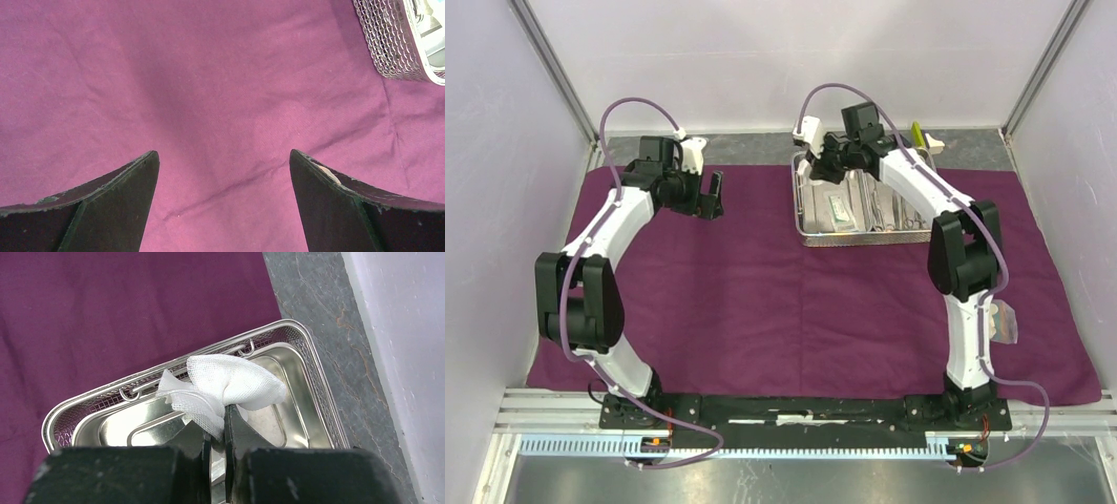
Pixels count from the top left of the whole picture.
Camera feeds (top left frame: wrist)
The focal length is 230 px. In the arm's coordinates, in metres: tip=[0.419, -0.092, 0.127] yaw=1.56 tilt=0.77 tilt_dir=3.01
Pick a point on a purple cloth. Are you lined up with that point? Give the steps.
Purple cloth: pixel (209, 79)
Where the gripper would land if it went straight down: (212, 131)
Gap right in the picture ≈ -0.003 m
Gap up in the picture ≈ 0.059 m
Picture right, in the arm's axes = (cos(yaw), sin(yaw)) = (cos(1.56), sin(1.56)) = (0.011, 1.000)
Picture up, in the arm's axes = (-sin(yaw), cos(yaw)) = (-1.000, 0.011)
Move = gap right × picture right + gap up × picture up = -0.003 × (0.011, 1.000) + 0.059 × (-1.000, 0.011) = (-0.059, -0.002) m
Goal = tip + move = (0.419, -0.092) + (-0.059, -0.002) = (0.360, -0.094) m
Distance to move = √((-0.059)² + (-0.002)²) = 0.059 m
Lined up (within 0.02 m)? 0.059 ≥ 0.02, so no
